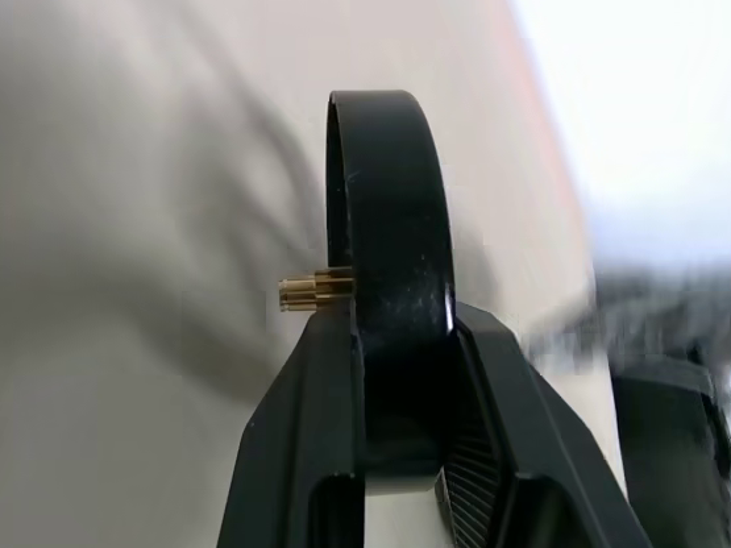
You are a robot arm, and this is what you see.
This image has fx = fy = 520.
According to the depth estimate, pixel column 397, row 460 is 78 millimetres from the camera.
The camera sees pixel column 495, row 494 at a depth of 61 millimetres.
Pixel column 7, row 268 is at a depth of 78 millimetres.
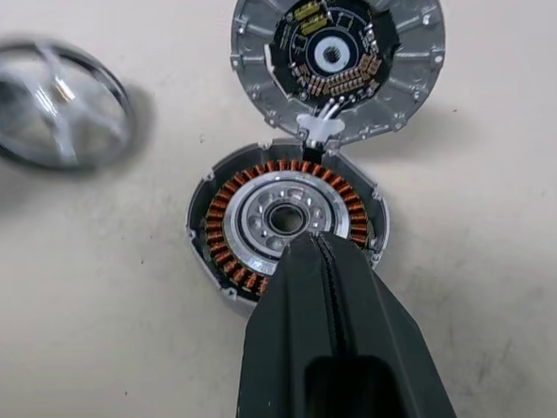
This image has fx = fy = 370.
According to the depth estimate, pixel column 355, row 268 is 74 millimetres from the camera.
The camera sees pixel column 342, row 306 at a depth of 67 millimetres.
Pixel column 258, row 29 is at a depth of 167 millimetres.
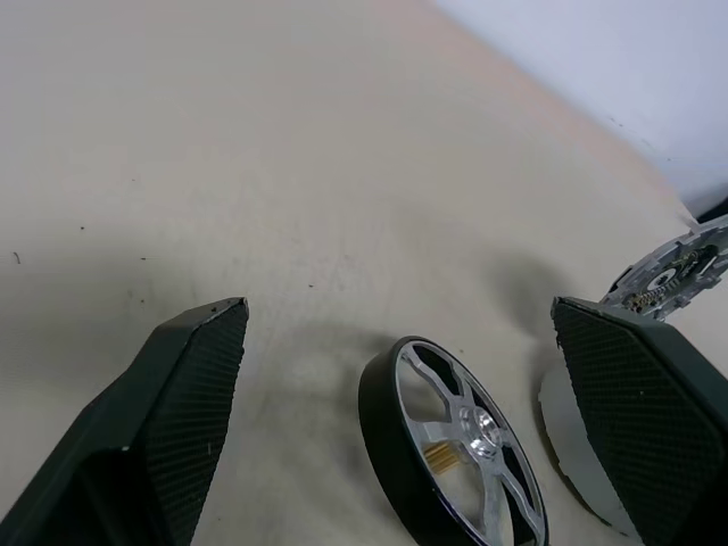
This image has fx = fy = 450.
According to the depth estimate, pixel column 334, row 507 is 132 millimetres from the camera.
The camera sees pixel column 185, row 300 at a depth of 145 millimetres.
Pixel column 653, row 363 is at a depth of 69 millimetres.
